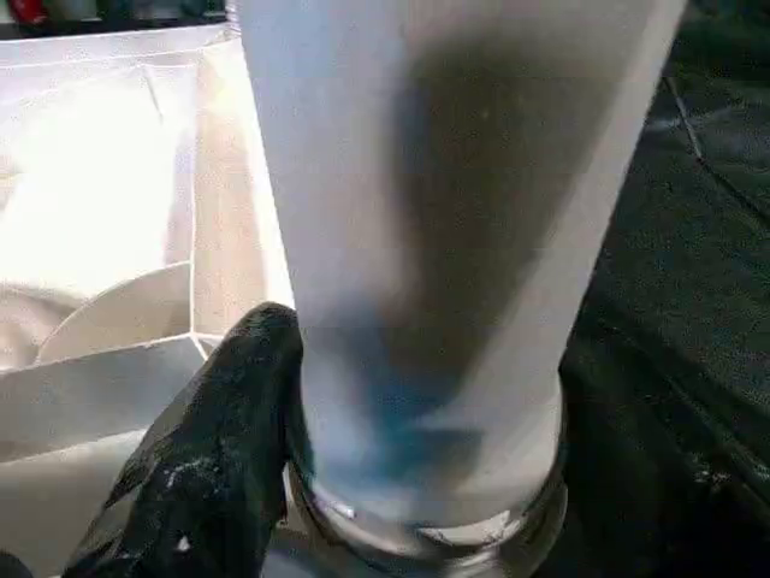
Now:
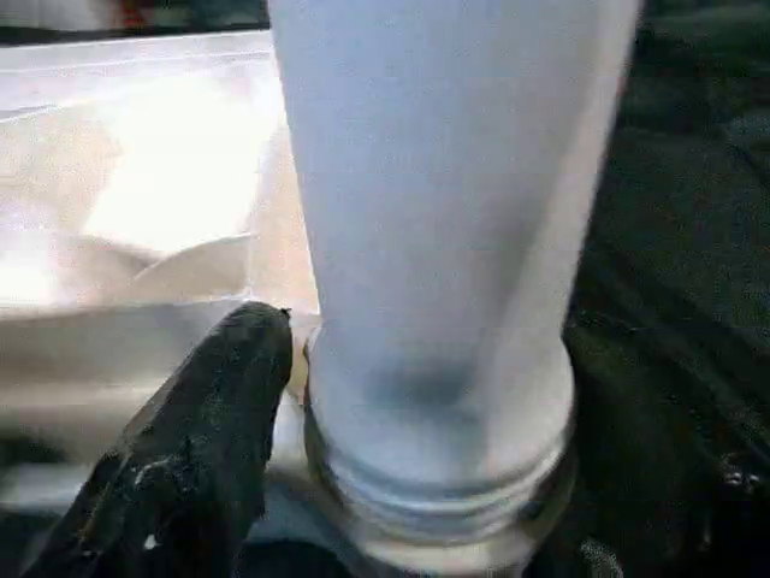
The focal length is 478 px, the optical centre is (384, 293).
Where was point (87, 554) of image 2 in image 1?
on the gripper
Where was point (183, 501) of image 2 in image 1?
on the gripper
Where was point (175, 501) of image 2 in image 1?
on the gripper
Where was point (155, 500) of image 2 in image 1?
on the gripper
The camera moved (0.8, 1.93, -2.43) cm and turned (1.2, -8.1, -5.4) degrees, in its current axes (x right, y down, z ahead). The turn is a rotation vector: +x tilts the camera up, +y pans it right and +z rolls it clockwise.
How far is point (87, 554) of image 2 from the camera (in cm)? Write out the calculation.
In image 1: it moves with the camera, so can't triangulate
Depth ≈ 5.0 cm
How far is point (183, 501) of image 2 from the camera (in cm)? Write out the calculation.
In image 1: it moves with the camera, so can't triangulate
Depth ≈ 5.9 cm
